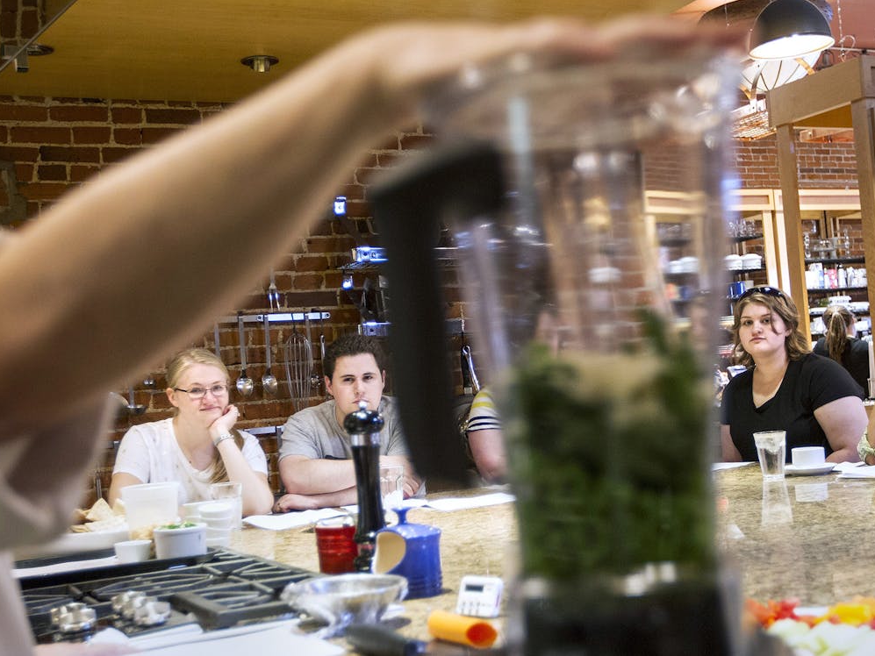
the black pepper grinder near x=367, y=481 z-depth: 8.2 ft
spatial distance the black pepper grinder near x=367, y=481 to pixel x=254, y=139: 3.9 ft
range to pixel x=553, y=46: 4.6 ft
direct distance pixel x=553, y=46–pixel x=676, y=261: 0.8 ft
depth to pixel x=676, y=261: 5.0 ft
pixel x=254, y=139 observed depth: 4.5 ft
